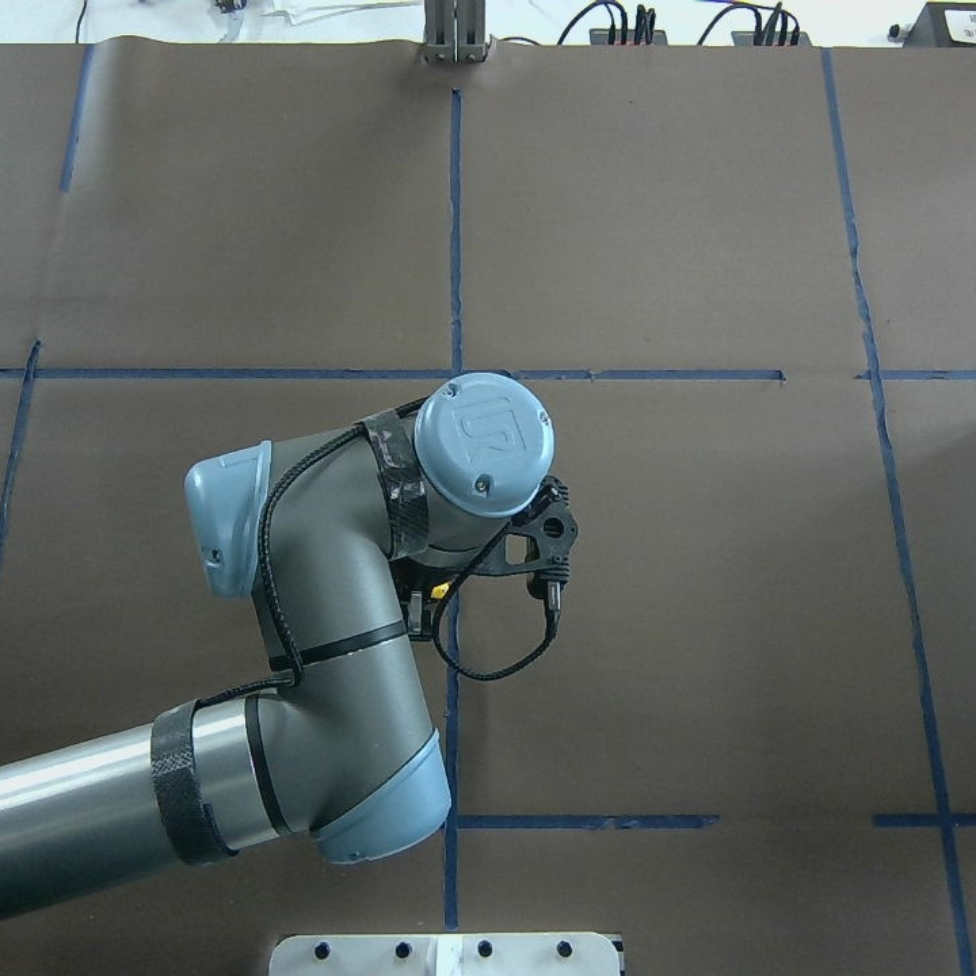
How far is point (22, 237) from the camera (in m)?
0.946
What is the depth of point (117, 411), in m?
0.888
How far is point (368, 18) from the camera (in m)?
1.198
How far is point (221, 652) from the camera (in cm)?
80.2
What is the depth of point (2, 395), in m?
0.890
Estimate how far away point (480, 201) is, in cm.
97.2
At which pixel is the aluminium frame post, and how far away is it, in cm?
(439, 23), 98.7 cm
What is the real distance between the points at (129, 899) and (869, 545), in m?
0.683
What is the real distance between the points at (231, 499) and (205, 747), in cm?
12.4
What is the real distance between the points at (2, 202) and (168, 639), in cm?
50.3
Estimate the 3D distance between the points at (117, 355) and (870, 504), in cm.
71.1
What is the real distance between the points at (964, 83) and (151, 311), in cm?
89.3
